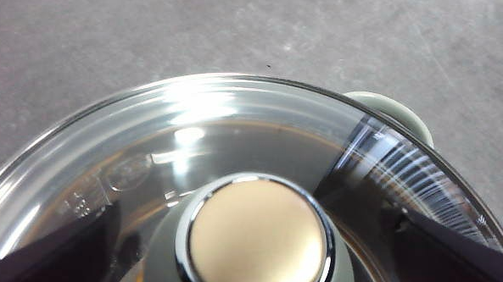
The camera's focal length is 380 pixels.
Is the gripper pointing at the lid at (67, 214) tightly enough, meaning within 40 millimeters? no
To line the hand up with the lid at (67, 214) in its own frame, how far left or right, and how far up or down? left by 8.8 centimeters / down by 2.9 centimeters
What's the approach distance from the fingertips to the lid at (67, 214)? 4.5 centimeters
